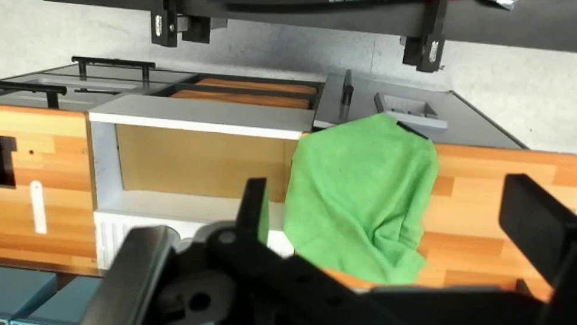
Compare the depth of the spot at column 195, row 79 and the spot at column 240, row 263; which is closer to the camera?

the spot at column 240, row 263

If I'm looking through this camera, how far away is the spot at column 111, row 137?

28.9 in

Estimate the distance that separates the spot at column 240, row 263 and the spot at column 429, row 257.

23.7 in

